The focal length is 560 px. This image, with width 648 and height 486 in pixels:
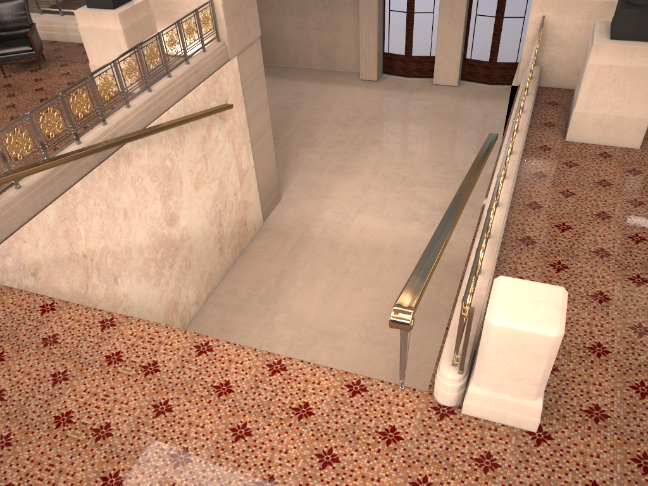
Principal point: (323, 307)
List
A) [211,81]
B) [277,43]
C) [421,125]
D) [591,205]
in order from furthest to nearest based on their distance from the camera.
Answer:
[277,43] → [421,125] → [211,81] → [591,205]

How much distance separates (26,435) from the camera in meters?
3.50

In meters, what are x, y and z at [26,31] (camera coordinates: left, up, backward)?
(4.33, 4.00, -8.11)

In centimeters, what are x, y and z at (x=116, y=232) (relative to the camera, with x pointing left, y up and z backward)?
(240, 86, -643)

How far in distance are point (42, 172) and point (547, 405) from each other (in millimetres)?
4929

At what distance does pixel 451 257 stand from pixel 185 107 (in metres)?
4.71

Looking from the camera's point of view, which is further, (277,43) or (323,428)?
(277,43)

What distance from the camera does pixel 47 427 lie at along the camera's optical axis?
3.53 metres

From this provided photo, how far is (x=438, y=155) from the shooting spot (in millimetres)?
11570

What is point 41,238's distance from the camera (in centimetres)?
543

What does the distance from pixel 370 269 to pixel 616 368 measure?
5.67 metres

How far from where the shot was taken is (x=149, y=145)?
666cm

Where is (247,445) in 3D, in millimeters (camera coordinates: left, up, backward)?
(458, -834, -3349)

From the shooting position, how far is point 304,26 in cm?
1472

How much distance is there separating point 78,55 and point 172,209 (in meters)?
3.25

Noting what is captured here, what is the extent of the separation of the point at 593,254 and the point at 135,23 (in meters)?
6.01

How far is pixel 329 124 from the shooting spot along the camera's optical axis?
42.3 ft

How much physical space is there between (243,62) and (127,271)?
12.4 feet

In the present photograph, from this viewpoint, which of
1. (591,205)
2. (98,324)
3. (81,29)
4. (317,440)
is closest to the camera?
(317,440)

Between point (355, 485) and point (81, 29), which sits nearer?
point (355, 485)

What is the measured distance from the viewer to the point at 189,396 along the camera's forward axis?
365 centimetres

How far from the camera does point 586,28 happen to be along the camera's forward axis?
619 cm
